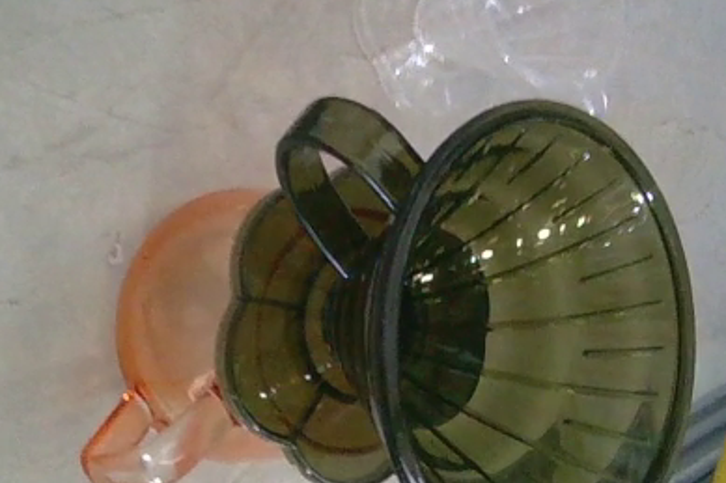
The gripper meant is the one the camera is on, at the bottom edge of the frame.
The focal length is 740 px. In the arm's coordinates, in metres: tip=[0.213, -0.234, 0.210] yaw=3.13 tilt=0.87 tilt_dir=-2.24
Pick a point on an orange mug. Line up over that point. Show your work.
Orange mug: at (174, 340)
Going straight down, the gripper lands at: (7, 391)
Error right in the image ≈ 0.057 m
Error up in the image ≈ 0.017 m
Image right, in the arm's axes = (cos(yaw), sin(yaw)) = (cos(3.13), sin(3.13)) = (-1.000, 0.012)
Image up, in the arm's axes = (-sin(yaw), cos(yaw)) = (-0.012, -1.000)
Move = error right × image right + error up × image up = 0.057 × (-1.000, 0.012) + 0.017 × (-0.012, -1.000) = (-0.057, -0.016) m
Target = tip + move = (0.213, -0.234) + (-0.057, -0.016) = (0.156, -0.250) m
Distance to move = √((-0.057)² + (-0.016)²) = 0.059 m
Lined up before moving (within 0.02 m)? 0.059 ≥ 0.02, so no
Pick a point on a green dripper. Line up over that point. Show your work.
Green dripper: at (527, 332)
Going straight down, the gripper lands at: (7, 391)
Error right in the image ≈ 0.111 m
Error up in the image ≈ 0.017 m
Image right, in the arm's axes = (cos(yaw), sin(yaw)) = (cos(3.13), sin(3.13)) = (-1.000, 0.012)
Image up, in the arm's axes = (-sin(yaw), cos(yaw)) = (-0.012, -1.000)
Move = error right × image right + error up × image up = 0.111 × (-1.000, 0.012) + 0.017 × (-0.012, -1.000) = (-0.111, -0.016) m
Target = tip + move = (0.213, -0.234) + (-0.111, -0.016) = (0.102, -0.250) m
Distance to move = √((-0.111)² + (-0.016)²) = 0.112 m
Lined up before moving (within 0.02 m)? 0.112 ≥ 0.02, so no
